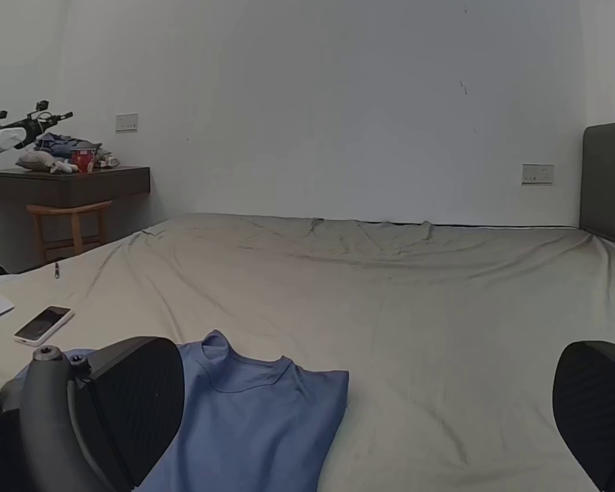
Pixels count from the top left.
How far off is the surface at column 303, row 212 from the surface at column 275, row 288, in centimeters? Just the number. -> 79.8
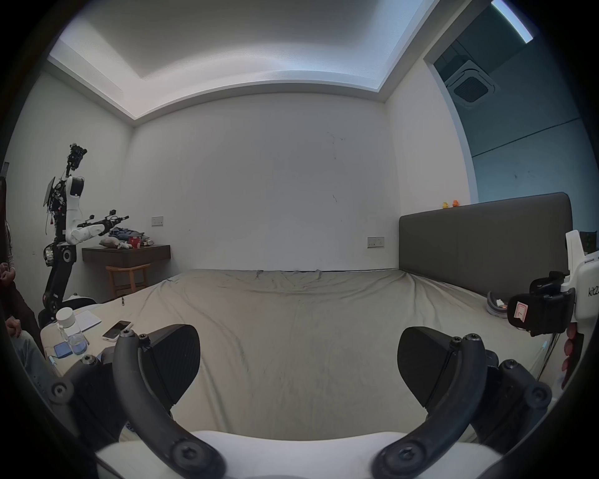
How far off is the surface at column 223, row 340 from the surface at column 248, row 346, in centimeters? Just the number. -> 9.0
